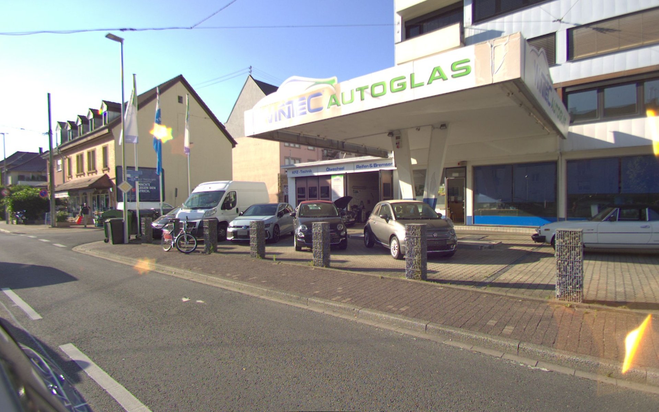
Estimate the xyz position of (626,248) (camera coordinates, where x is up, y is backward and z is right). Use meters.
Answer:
(-1.01, -8.22, 7.25)

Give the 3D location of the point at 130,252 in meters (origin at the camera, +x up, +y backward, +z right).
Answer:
(-1.58, -11.62, -6.59)

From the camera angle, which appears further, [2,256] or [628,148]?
[628,148]

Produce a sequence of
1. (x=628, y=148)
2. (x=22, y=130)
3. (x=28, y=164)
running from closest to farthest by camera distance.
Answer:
(x=628, y=148)
(x=22, y=130)
(x=28, y=164)

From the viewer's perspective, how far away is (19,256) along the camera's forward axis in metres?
11.7

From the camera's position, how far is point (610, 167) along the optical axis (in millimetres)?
13227

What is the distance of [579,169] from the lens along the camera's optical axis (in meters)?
13.8

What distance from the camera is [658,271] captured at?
21.5ft

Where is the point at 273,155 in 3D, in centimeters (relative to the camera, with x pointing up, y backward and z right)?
(591, -4170, -626)

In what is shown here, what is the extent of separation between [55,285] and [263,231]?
4.56 m

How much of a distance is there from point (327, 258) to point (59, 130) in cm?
4298

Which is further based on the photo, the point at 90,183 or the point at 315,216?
the point at 90,183

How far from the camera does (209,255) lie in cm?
1042

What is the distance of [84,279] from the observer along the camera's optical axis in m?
7.66

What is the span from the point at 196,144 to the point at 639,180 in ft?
104

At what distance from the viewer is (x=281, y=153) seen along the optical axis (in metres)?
41.3

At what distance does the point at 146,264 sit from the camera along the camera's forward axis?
9366 mm

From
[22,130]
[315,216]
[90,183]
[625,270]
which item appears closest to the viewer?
[625,270]

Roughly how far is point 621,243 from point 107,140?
107 feet

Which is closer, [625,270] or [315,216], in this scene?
[625,270]

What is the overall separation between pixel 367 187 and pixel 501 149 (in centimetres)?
1094

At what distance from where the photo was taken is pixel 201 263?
356 inches

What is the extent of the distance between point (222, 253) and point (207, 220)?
1.12 metres
